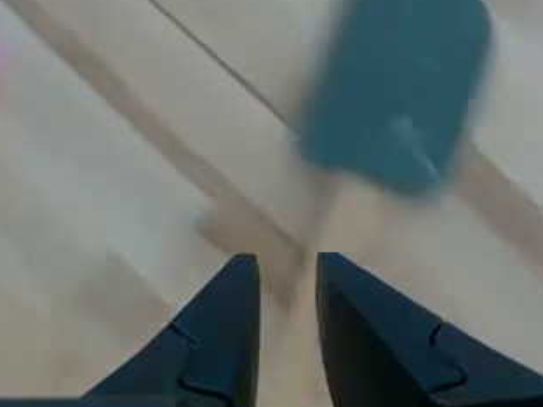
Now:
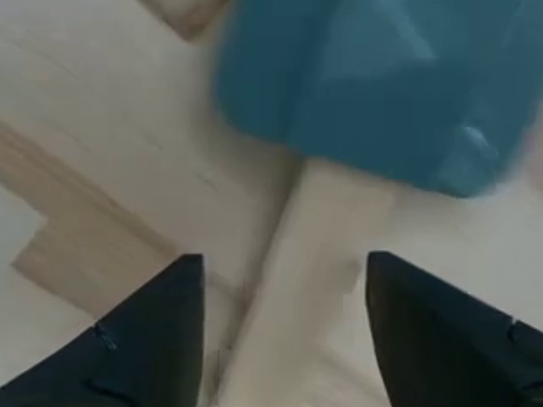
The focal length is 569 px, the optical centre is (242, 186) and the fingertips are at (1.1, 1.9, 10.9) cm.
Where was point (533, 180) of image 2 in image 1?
[468, 200]
